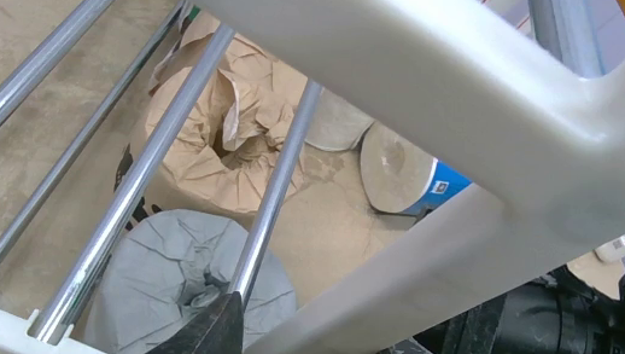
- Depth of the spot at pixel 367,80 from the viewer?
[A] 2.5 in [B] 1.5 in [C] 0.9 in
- A
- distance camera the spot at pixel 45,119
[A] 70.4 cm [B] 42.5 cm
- B
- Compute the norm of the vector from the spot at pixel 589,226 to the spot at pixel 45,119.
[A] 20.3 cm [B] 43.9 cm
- B
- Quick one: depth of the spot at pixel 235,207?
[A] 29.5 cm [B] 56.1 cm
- A
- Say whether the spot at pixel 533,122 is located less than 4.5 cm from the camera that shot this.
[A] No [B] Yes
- A
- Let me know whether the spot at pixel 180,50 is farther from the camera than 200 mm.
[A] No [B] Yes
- B
